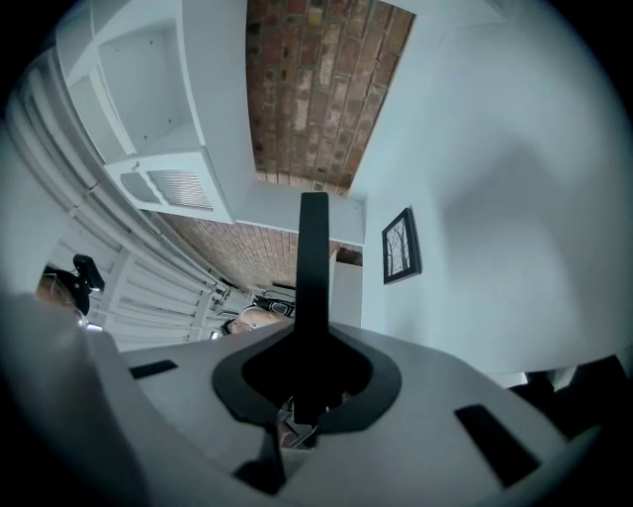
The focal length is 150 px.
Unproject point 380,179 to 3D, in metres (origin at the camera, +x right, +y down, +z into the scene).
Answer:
(0.249, -0.258, 0.496)

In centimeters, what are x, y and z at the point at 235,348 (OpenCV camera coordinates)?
(-4.0, 5.1, 6.5)

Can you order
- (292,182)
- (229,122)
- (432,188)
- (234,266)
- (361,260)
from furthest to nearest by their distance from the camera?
1. (234,266)
2. (361,260)
3. (292,182)
4. (229,122)
5. (432,188)

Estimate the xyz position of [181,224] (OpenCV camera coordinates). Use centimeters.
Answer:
(-137.5, -26.4, 126.0)

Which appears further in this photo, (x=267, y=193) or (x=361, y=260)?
(x=361, y=260)

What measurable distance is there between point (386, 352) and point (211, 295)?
355.9cm

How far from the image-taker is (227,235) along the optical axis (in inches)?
51.81

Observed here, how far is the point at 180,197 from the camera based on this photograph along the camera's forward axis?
17.14 inches

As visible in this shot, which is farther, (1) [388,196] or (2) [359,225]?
(2) [359,225]

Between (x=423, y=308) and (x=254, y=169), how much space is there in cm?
74.6

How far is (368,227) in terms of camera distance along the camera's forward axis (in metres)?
0.551

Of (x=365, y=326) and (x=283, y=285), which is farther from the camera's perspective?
(x=283, y=285)

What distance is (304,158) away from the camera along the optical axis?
60.0 centimetres

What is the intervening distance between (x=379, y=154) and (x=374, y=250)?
34.1cm

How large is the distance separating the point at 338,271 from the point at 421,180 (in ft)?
3.046

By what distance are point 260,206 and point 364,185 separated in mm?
441

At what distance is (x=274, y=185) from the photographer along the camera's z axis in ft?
2.125

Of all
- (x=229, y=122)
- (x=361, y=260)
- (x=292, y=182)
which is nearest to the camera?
(x=229, y=122)

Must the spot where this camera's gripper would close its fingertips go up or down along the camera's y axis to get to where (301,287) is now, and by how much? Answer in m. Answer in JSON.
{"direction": "up", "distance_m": 0.029}

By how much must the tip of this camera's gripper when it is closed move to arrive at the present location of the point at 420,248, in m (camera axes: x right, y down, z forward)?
(0.217, -0.056, 0.148)

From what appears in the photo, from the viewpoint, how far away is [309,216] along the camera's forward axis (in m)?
0.100

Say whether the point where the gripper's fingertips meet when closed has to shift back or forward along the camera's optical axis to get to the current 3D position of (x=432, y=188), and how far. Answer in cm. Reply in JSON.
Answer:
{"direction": "forward", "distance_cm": 12.6}

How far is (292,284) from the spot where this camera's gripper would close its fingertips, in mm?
2524

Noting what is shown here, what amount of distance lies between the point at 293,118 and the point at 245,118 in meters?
0.172

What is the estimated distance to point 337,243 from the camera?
115.5 cm

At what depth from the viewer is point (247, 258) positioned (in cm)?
178.5

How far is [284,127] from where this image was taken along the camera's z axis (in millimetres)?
483
